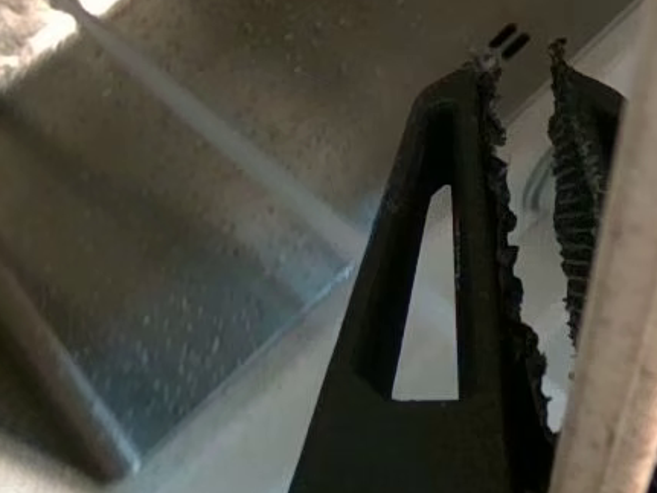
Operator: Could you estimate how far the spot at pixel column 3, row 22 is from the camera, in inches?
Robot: 18.8 inches or so.
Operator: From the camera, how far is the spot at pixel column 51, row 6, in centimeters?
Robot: Looks like 48.8 centimeters.
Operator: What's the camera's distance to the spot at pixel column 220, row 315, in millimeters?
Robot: 442 millimeters, roughly.
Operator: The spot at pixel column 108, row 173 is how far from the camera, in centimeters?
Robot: Estimated at 47.5 centimeters.
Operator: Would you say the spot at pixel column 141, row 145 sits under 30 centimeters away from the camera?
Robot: no
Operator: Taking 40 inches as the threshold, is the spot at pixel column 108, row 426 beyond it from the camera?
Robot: no
